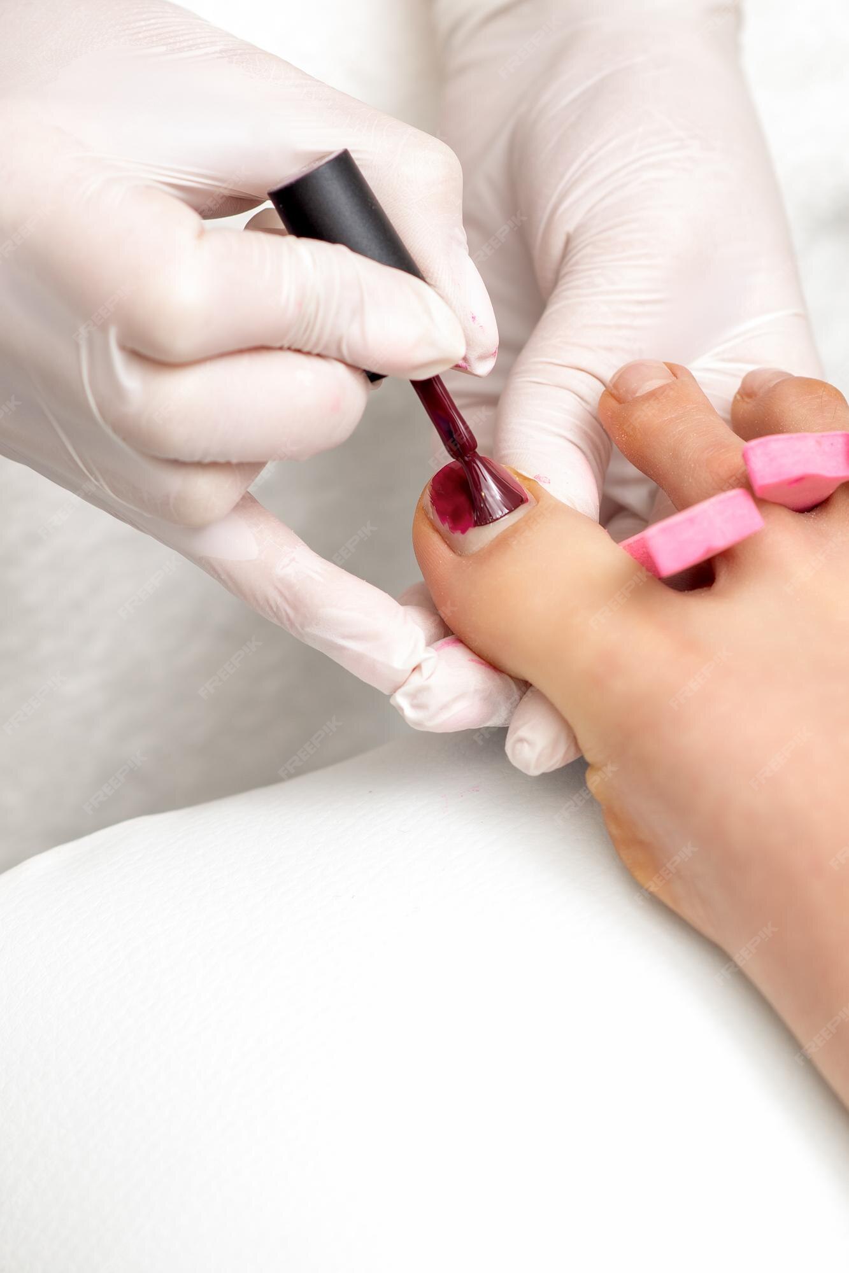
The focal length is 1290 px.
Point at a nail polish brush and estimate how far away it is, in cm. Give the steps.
Location: (379, 239)
Edge pixels: (313, 165), (506, 514)
Span in pixels = sqrt((506 - 313)^2 + (514 - 165)^2) = 399 px
True span ≈ 6.4 cm
Depth = focal length * true span / span in pixels = 1290 * 6.4 / 399 = 20.7 cm
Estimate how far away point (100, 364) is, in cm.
20.0
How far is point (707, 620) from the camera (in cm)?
20.2
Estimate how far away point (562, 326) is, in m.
0.264
